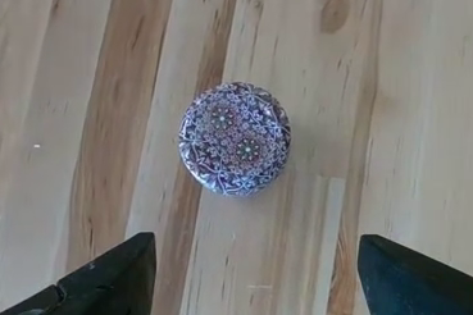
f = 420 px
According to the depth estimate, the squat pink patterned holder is 22.8cm from the camera.
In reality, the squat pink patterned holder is 6.0cm wide.
